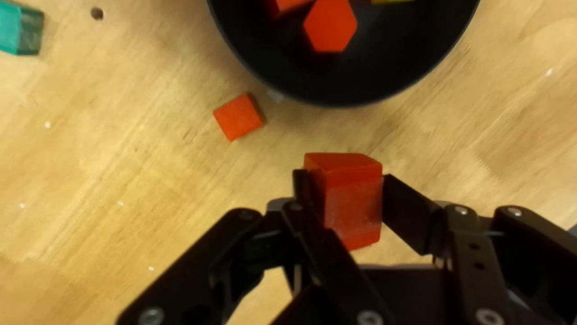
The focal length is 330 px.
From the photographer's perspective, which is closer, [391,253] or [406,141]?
[406,141]

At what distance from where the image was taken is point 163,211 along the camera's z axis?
0.312 m

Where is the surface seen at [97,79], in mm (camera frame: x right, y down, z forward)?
(-158, -70, 272)

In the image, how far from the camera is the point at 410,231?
0.135 meters

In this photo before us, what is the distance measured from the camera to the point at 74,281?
0.333m

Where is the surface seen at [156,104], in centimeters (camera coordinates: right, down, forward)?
(-11.3, -5.1, 28.0)

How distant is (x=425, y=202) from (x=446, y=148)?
19.4 centimetres

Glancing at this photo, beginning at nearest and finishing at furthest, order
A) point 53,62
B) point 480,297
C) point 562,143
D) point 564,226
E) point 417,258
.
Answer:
1. point 480,297
2. point 417,258
3. point 53,62
4. point 562,143
5. point 564,226

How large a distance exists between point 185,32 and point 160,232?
0.602ft

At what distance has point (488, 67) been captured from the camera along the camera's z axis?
278 mm

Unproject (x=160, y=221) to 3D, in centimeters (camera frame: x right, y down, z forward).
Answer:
(-12.3, 5.4, 31.5)

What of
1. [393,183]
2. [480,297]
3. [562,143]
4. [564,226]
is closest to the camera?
[480,297]

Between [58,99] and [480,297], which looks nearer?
[480,297]

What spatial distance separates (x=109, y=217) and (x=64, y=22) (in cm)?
16.9

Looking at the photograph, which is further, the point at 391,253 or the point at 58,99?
the point at 391,253

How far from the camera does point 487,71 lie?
0.279 m

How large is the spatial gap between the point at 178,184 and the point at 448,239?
0.254 metres

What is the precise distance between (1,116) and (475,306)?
35.8 cm

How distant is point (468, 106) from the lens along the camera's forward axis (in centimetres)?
28.8

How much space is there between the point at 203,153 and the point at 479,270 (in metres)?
0.248

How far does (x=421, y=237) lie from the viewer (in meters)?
0.115

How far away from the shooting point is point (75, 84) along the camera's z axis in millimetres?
273

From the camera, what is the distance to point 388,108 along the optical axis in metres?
0.287
